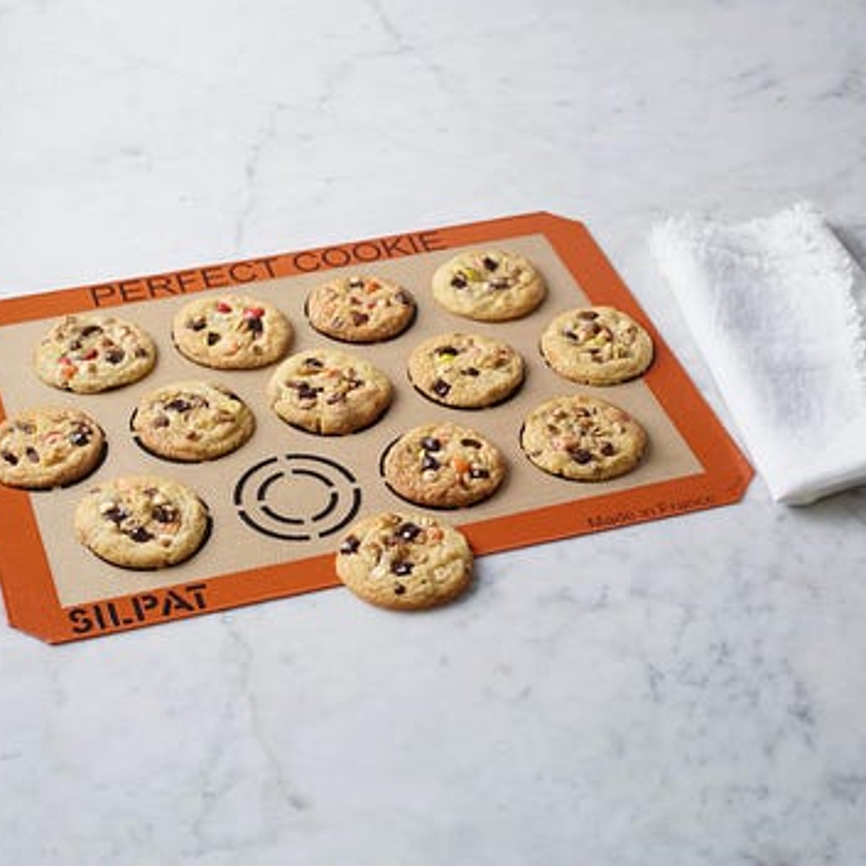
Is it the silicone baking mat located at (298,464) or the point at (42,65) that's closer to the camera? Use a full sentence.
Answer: Out of the silicone baking mat located at (298,464) and the point at (42,65), closest to the camera is the silicone baking mat located at (298,464).
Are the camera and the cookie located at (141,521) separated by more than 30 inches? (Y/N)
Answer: Y
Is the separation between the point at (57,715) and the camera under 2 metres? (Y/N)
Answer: Y
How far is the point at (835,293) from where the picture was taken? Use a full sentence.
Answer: Along the camera's viewing axis, the point at (835,293) is 1.492 metres out.
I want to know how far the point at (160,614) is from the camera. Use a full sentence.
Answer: The point at (160,614) lies at roughly 1.312 metres from the camera.
